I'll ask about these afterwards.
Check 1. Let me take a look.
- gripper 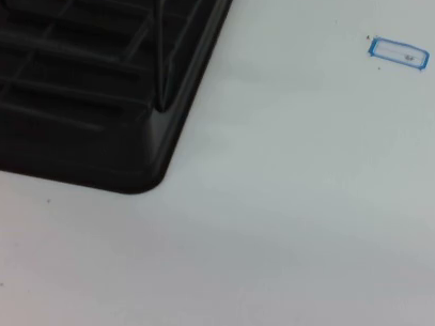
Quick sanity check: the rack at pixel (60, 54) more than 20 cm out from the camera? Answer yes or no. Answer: Yes
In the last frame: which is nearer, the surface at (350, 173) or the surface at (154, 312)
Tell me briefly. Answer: Closer: the surface at (154, 312)
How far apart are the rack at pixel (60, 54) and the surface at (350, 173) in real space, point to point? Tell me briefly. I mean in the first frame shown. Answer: Straight line: 15.9 cm.
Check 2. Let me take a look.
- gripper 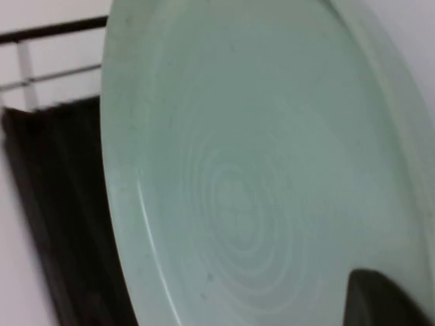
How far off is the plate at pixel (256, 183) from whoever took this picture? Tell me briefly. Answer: The camera is 16.8 cm from the plate at pixel (256, 183).
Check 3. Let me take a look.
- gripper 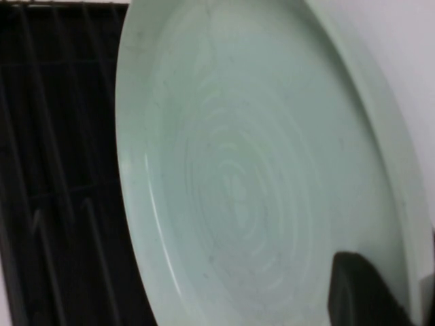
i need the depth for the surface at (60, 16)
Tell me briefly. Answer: I'd estimate 39.0 cm.
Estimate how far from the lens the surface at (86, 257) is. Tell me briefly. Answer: I'd say 33.3 cm.
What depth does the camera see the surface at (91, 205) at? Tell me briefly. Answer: 34.6 cm or so.
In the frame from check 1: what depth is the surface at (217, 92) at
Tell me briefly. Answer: 33.7 cm, roughly.
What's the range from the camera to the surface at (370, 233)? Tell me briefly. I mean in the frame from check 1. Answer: The depth is 28.8 cm.
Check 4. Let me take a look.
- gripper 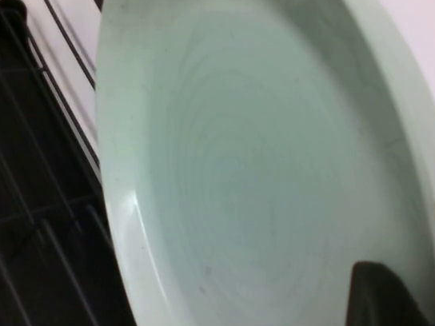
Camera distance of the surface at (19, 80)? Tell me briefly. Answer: Depth: 36.3 cm.
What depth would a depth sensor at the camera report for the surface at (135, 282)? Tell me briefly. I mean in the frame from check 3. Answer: Roughly 34.0 cm from the viewpoint.
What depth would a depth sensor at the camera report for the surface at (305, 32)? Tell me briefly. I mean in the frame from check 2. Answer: Its depth is about 12.9 cm.
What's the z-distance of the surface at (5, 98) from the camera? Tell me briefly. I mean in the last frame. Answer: Around 34.9 cm.
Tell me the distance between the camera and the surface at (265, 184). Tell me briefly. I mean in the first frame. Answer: The surface at (265, 184) sits about 30.0 cm away.
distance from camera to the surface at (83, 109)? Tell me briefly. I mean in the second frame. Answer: Around 44.7 cm.
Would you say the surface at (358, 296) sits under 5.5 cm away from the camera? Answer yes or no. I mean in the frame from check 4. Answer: No
